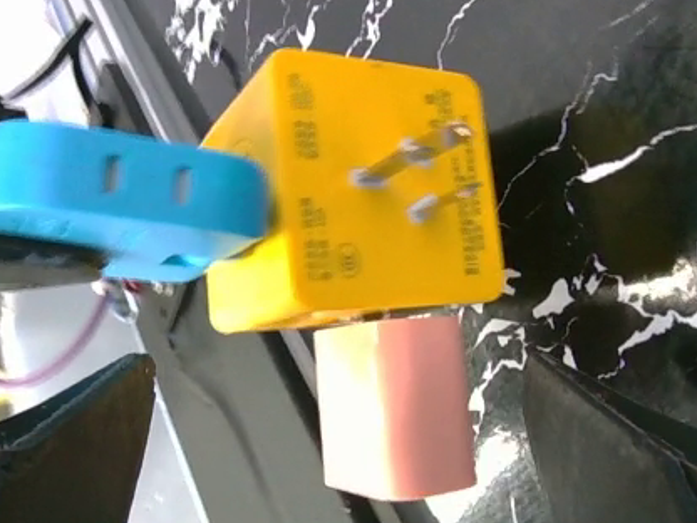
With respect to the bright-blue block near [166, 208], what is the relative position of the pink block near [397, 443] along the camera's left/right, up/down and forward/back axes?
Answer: Right by 4.5 cm, down by 5.0 cm, forward by 3.0 cm.
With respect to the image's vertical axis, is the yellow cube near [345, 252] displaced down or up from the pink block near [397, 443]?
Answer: Up.
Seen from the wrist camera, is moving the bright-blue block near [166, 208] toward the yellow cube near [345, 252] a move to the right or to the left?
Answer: Right.
